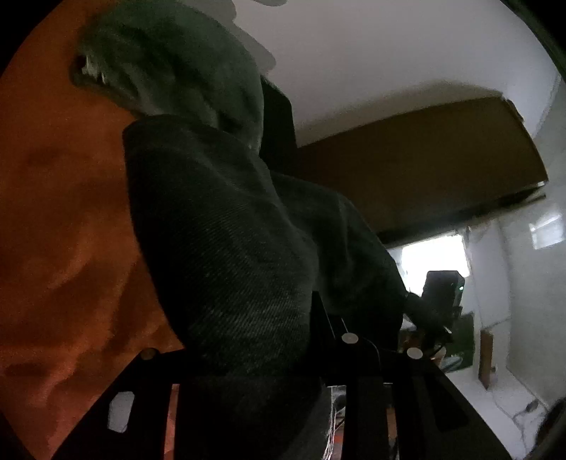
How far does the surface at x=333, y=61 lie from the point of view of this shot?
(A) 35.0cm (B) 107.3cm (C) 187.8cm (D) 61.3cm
D
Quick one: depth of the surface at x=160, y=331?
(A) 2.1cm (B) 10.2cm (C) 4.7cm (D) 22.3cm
D
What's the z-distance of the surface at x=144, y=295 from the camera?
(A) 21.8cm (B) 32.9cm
A
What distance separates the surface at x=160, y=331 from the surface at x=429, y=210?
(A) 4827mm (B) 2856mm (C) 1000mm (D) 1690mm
C
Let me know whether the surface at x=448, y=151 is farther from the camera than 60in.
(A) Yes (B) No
B
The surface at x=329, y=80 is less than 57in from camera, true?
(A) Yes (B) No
A
